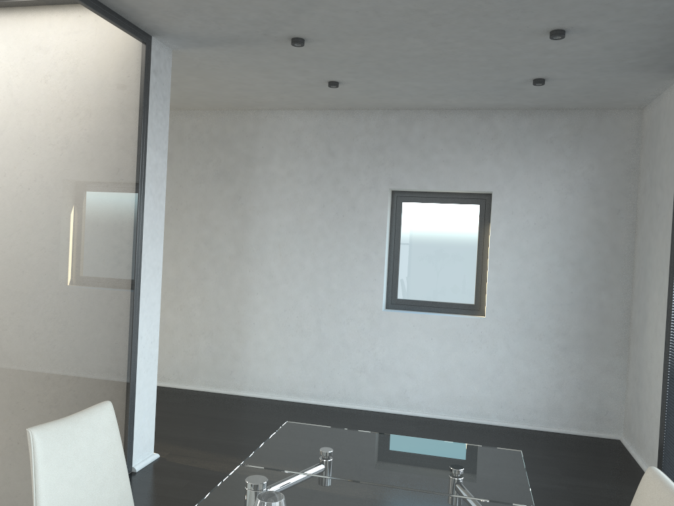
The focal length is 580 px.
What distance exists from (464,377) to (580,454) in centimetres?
110

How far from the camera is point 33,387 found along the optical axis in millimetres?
2780

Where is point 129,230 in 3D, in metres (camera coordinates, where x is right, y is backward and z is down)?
(-1.24, -3.49, -0.13)

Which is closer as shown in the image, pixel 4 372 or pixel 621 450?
pixel 4 372

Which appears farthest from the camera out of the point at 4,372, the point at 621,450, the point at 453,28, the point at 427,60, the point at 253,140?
the point at 253,140

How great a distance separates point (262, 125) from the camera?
5496 mm

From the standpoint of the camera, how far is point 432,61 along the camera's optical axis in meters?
3.80

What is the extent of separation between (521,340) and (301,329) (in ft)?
6.40

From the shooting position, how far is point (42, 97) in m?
2.73

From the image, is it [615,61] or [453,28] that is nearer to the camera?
[453,28]

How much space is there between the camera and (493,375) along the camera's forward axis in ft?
16.5

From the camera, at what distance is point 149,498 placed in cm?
329

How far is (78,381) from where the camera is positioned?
310 centimetres

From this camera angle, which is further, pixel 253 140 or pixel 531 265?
pixel 253 140

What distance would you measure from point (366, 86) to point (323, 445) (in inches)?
121

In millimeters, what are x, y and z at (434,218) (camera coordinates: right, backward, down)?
(890, -5351, -317)

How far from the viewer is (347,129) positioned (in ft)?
17.4

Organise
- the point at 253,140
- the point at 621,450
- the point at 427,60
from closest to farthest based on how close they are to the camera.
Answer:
the point at 427,60 < the point at 621,450 < the point at 253,140

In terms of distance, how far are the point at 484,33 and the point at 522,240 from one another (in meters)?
2.17

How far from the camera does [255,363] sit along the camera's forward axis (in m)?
5.53

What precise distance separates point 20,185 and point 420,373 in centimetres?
361

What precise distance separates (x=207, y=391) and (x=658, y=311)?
12.9 feet

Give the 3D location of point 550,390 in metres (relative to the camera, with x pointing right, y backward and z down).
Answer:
(1.80, -4.93, 1.16)
